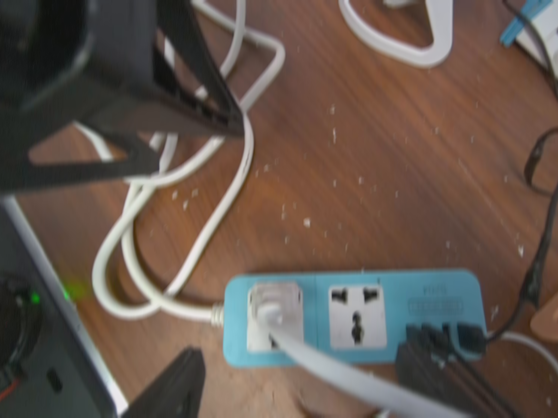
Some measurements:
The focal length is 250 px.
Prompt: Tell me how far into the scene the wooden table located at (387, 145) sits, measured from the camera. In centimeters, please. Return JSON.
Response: {"estimate_cm": 20.5}

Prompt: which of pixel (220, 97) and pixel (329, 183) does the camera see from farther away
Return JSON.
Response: {"estimate": "pixel (329, 183)"}

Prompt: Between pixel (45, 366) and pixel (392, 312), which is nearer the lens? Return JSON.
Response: {"estimate": "pixel (392, 312)"}

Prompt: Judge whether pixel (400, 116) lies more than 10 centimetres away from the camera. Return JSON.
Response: {"estimate": true}

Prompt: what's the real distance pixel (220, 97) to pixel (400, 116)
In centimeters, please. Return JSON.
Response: {"estimate_cm": 15.7}

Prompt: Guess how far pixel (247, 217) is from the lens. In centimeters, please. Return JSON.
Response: {"estimate_cm": 19.7}

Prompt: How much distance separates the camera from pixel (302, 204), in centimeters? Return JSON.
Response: {"estimate_cm": 19.7}

